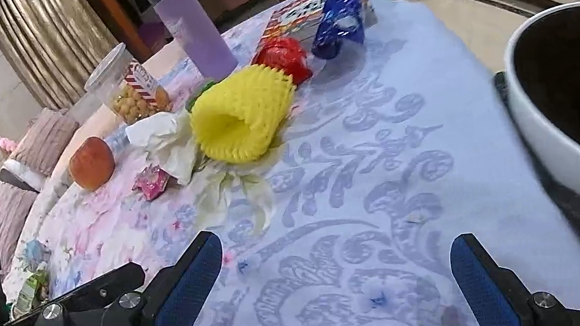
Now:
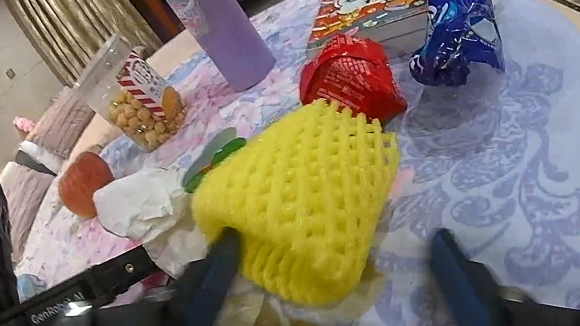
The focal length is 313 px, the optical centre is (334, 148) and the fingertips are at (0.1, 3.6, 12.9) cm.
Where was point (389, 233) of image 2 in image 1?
[290, 126]
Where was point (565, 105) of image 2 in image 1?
[399, 56]
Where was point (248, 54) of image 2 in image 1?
[219, 58]
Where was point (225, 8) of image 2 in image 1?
[203, 26]
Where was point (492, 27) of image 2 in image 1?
[354, 19]
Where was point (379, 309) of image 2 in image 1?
[283, 158]
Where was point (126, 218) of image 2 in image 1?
[147, 135]
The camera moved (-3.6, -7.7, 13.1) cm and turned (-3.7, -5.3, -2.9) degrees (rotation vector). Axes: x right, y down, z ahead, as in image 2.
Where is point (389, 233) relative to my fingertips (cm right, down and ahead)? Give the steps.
In image 1: (290, 126)
Lens distortion: small
Corrected for the turn = (290, 126) rotated by (3.7, 5.3, 2.9) degrees = (321, 104)
Parallax in y = 104 - 233 = -129 px
Pixels from centre = 104 - 148 = -44 px
Depth = (focal length * move down - pixels from centre * move ahead) / parallax = (313 * (-7.7) - (-44) * 13.1) / (-129) = (-2410.1 - (-576.4)) / (-129) = -1833.7 / (-129) = 14.2 cm
Right of the camera ≈ 2.6 cm
Down from the camera ≈ 4.0 cm
Offset = (right, down, depth) - fingertips = (2.6, 4.0, 14.2) - (0.1, 3.6, 12.9) = (2.5, 0.4, 1.3) cm
Between the fingers? maybe
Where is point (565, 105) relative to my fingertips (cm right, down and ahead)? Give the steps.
In image 1: (399, 56)
Lens distortion: too large to triangulate
Estimated depth ≈ 13.5 cm
Right of the camera ≈ 12.6 cm
Down from the camera ≈ -2.4 cm
Offset = (right, down, depth) - fingertips = (12.6, -2.4, 13.5) - (0.1, 3.6, 12.9) = (12.5, -6.0, 0.6) cm
Between the fingers? no
